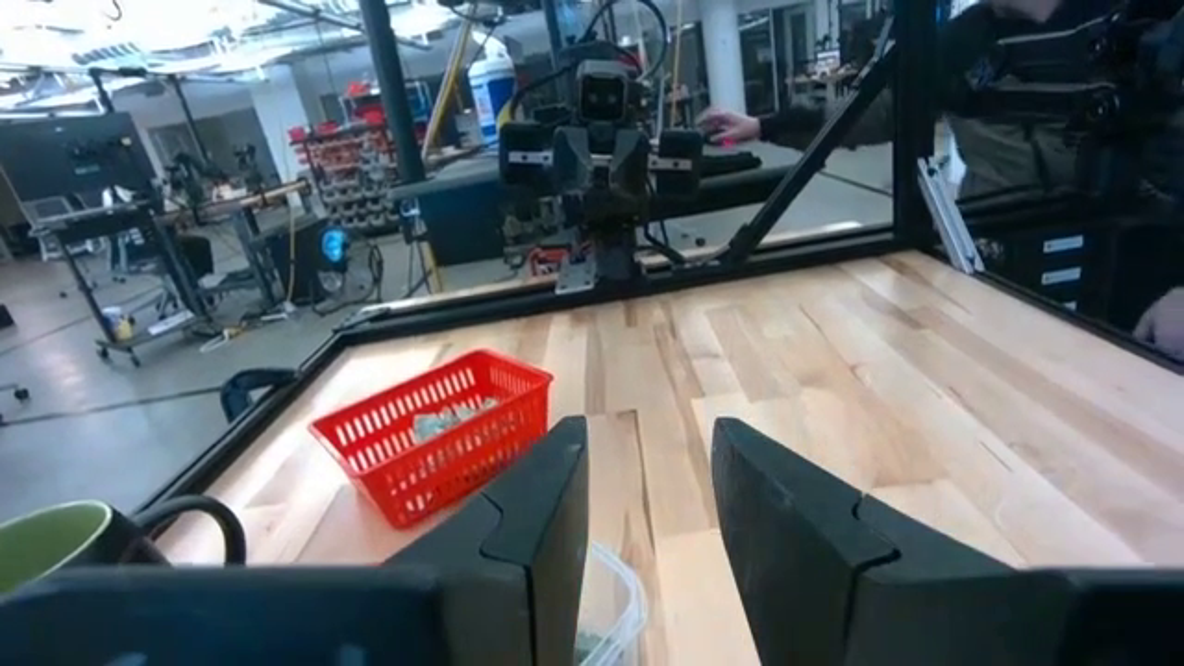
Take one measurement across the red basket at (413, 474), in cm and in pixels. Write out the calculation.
Actual span ≈ 13.9 cm
Opposite edges: (350, 478), (547, 392)
Span in pixels = √((547 - 350)² + (478 - 392)²) = 215 px
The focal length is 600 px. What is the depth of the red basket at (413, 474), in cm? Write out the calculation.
Depth = focal length · actual span / span in pixels = 600 · 13.9 / 215 = 38.8 cm
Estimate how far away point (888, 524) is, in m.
0.067
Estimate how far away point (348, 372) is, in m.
0.641
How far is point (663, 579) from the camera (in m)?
0.310
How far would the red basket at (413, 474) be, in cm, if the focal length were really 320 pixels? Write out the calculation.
Depth = focal length · actual span / span in pixels = 320 · 13.9 / 215 = 20.7 cm
